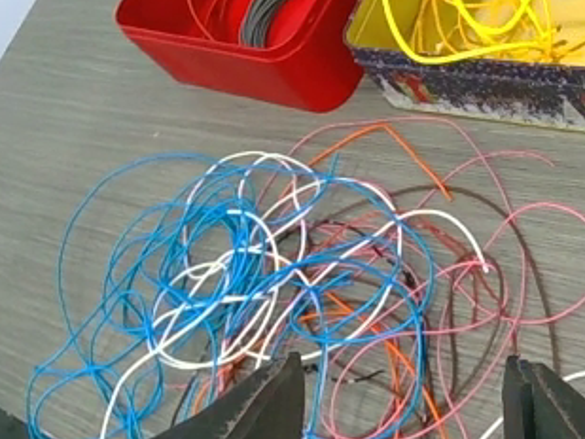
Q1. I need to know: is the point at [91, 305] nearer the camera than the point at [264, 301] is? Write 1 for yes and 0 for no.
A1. 0

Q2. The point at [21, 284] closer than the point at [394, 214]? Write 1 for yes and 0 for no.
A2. 0

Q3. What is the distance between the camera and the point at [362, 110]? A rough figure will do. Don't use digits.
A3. Forty-six centimetres

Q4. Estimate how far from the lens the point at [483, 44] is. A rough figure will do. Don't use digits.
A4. Forty-two centimetres

